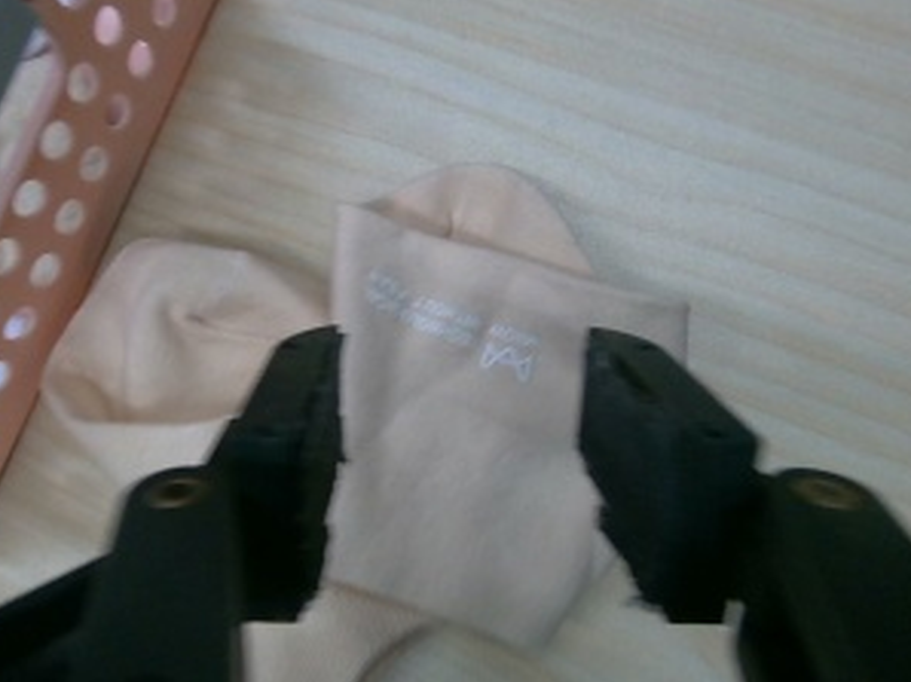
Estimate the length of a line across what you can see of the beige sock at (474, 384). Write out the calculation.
Actual span ~ 10.7 cm
Endpoints: (398, 598), (541, 201)
Span in the image = sqrt((541 - 398)**2 + (598 - 201)**2) = 422 px
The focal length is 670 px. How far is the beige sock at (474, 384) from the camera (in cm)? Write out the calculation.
Distance = focal length * actual span / span in the image = 670 * 10.7 / 422 = 17.0 cm
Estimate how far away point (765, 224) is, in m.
0.170
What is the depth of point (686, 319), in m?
0.168
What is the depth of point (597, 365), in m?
0.093
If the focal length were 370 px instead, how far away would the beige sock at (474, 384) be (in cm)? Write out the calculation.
Distance = focal length * actual span / span in the image = 370 * 10.7 / 422 = 9.4 cm
